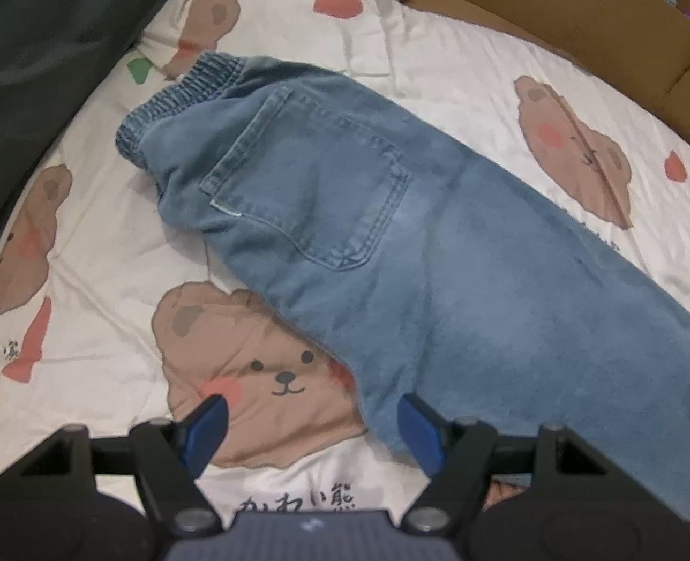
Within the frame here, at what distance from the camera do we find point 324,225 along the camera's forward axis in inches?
12.42

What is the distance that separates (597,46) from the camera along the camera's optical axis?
51.0cm

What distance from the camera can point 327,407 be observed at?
292mm

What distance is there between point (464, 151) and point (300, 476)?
1.057 ft

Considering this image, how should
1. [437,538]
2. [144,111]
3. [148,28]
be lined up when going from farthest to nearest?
[148,28], [144,111], [437,538]

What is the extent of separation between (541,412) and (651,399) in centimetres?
14.4

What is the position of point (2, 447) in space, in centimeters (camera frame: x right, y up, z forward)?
(-31.1, -14.6, 24.0)

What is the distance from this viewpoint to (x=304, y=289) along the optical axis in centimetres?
29.3

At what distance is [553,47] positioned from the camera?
0.517 metres

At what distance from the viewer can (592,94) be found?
17.83 inches

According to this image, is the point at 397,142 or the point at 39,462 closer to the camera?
the point at 39,462

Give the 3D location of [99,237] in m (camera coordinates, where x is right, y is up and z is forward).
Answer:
(-0.227, 0.044, 0.322)

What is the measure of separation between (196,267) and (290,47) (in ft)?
0.882

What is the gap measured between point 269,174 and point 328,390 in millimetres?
176

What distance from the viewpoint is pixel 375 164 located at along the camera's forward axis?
1.111 ft

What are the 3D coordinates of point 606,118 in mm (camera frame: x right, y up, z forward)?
(366, 233, 439)

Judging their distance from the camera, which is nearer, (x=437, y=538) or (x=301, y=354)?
(x=437, y=538)

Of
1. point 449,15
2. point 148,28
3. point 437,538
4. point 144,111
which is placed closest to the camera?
point 437,538

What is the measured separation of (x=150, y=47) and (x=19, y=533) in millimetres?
519

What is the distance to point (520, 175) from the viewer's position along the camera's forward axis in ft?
1.246

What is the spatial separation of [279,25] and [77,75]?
0.241 m

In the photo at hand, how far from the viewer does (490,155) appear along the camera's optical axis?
384 millimetres

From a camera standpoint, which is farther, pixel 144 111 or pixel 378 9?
pixel 378 9
